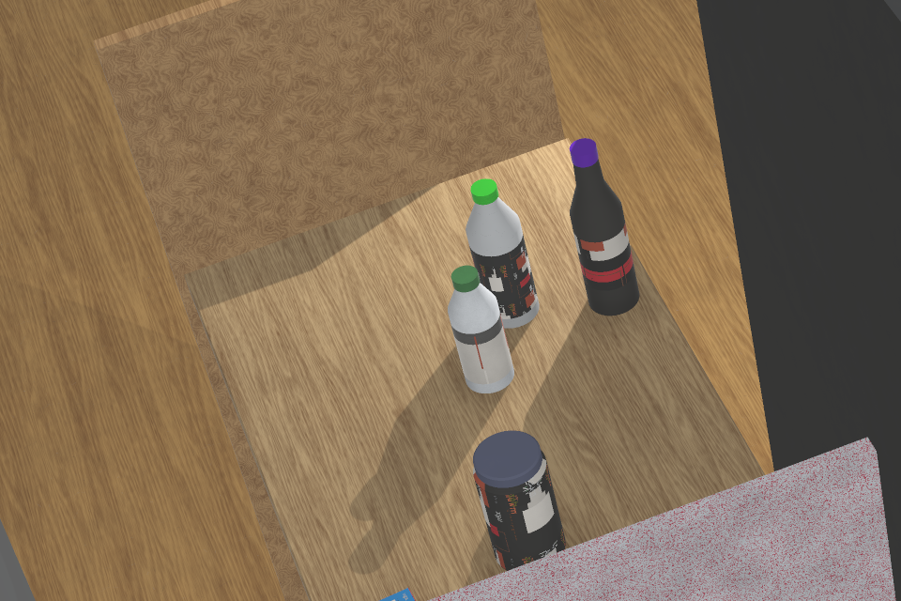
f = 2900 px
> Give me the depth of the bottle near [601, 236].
3.26 m
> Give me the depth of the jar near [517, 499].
2.99 m
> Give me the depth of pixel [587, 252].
3.29 m
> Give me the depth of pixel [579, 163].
3.21 m
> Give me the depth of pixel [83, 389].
4.83 m
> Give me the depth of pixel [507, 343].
3.28 m
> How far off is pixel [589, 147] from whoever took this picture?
3.21 m
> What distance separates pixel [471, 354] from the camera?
3.25 m
